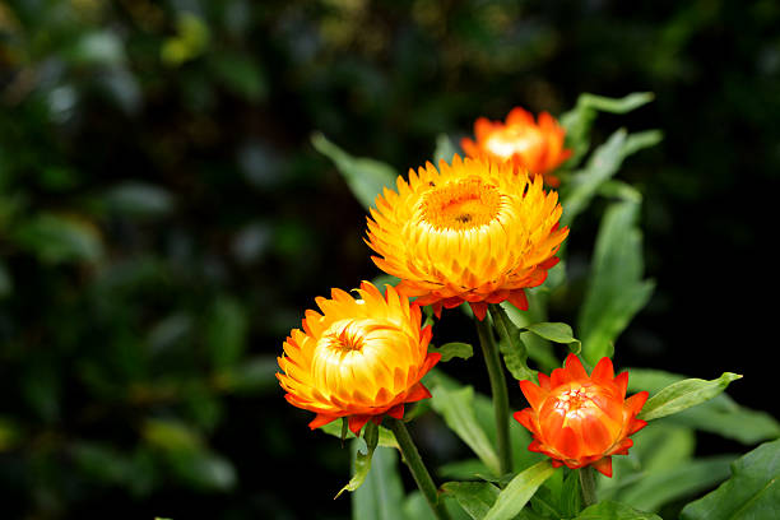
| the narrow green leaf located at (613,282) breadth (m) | 0.019 |
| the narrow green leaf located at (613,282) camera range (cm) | 37.8 |
